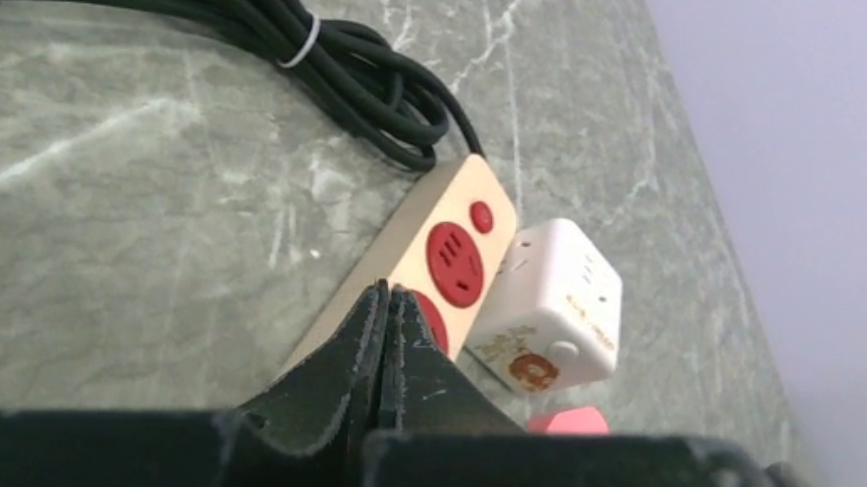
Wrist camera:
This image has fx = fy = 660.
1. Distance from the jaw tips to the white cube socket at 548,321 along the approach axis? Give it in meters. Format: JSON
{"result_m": 0.064}
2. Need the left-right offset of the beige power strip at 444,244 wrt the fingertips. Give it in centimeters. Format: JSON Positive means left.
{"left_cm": -1.6}
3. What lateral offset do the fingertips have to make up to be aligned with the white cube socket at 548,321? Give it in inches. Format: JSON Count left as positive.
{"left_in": -2.4}
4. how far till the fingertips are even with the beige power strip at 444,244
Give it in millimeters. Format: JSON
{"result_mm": 87}
